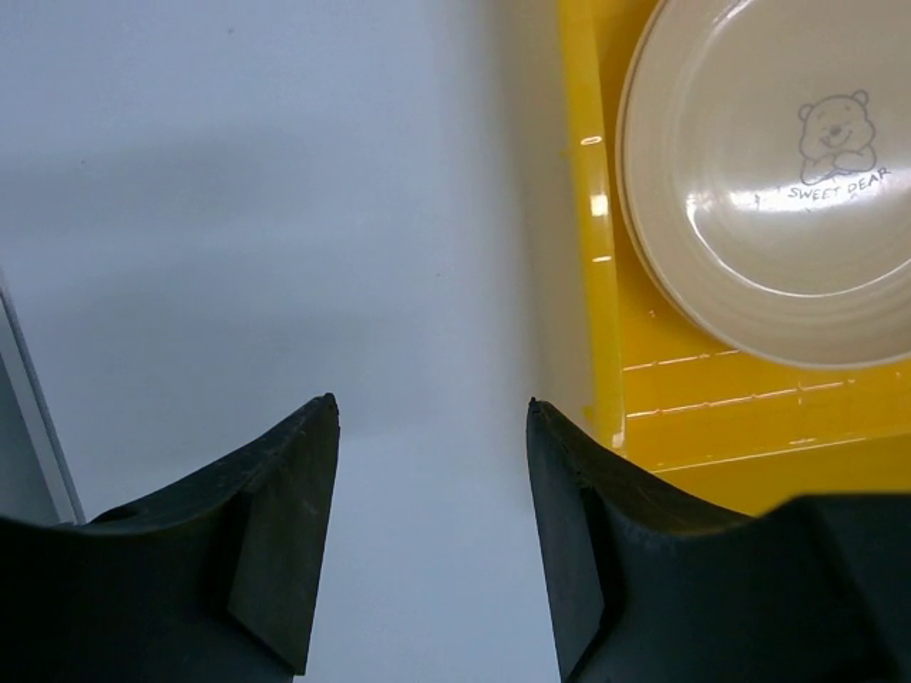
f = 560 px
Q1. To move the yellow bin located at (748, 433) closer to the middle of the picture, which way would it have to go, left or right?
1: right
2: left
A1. 2: left

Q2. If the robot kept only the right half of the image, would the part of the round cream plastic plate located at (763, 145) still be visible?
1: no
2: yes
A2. 2: yes

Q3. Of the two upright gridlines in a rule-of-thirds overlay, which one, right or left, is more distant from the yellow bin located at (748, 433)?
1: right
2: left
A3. 2: left

